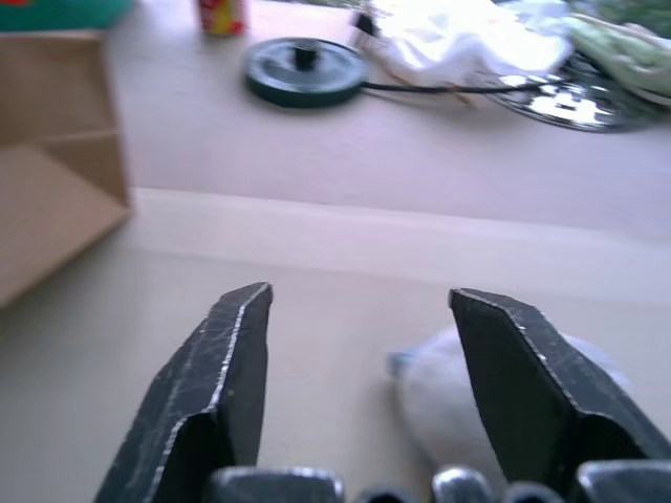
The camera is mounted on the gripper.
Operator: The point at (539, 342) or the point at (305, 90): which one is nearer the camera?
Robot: The point at (539, 342)
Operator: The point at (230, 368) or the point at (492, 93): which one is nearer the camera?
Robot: The point at (230, 368)
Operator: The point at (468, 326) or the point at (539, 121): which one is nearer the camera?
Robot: The point at (468, 326)
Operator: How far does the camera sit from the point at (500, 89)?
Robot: 390mm
